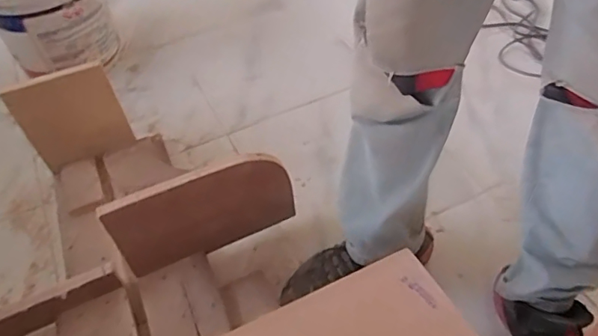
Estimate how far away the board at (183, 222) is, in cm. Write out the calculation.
Edges: (113, 241), (289, 178)
Physical span ≈ 32.6 cm
Span in pixels = sqrt((289 - 113)^2 + (241 - 178)^2) = 187 px
Focal length ≈ 510 px
Depth = focal length * physical span / span in pixels = 510 * 32.6 / 187 = 88.9 cm
